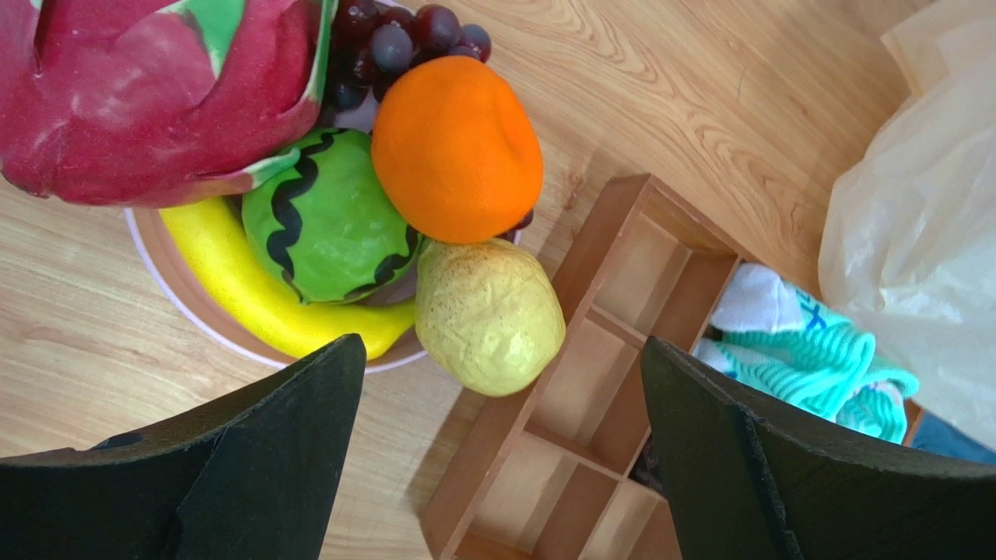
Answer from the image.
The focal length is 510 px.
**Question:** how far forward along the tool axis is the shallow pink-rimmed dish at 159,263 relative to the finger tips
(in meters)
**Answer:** 0.075 m in the pointing direction.

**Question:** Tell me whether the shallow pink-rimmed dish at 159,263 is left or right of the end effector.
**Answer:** Left, I think.

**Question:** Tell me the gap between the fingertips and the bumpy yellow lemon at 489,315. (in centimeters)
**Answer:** Around 7.2 cm to the bumpy yellow lemon at 489,315.

